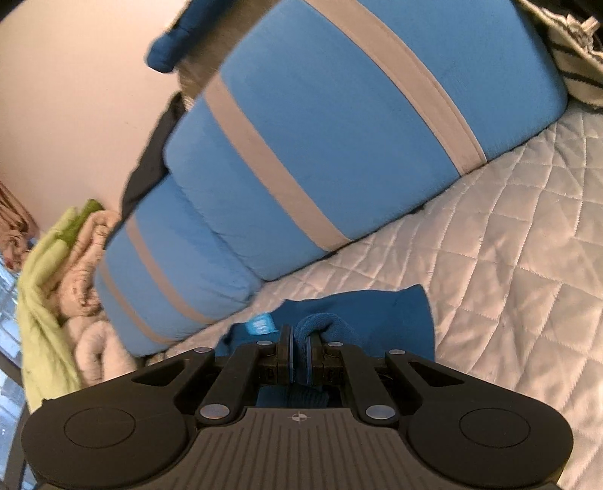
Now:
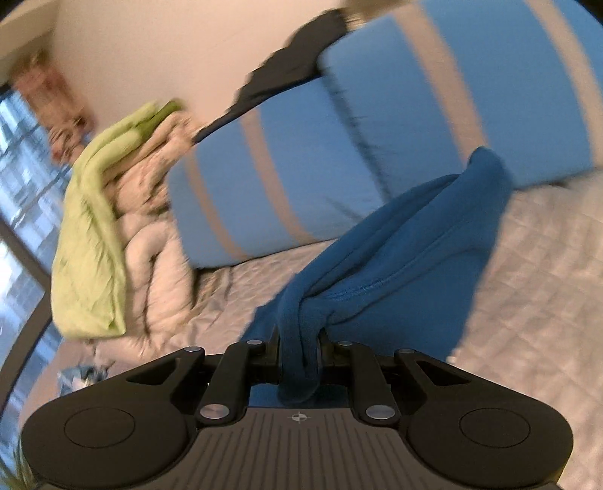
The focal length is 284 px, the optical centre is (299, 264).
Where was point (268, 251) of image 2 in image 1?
[183, 335]
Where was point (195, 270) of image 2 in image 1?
[139, 358]
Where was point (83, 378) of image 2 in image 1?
hidden
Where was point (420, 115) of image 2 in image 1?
[243, 194]
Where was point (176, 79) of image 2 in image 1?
[88, 180]
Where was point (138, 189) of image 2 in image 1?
[74, 295]
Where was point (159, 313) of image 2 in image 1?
hidden
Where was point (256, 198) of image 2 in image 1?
[155, 295]
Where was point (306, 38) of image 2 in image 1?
[157, 134]
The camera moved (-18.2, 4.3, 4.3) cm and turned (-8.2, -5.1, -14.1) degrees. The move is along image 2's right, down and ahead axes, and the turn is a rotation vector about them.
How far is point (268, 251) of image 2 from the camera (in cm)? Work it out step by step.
Match in image 1: (183, 335)
Lens distortion: too large to triangulate
Depth by eye ≈ 64.9 cm
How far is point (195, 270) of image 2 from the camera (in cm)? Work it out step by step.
Match in image 1: (139, 358)
Lens distortion: too large to triangulate
Depth by eye ≈ 78.5 cm
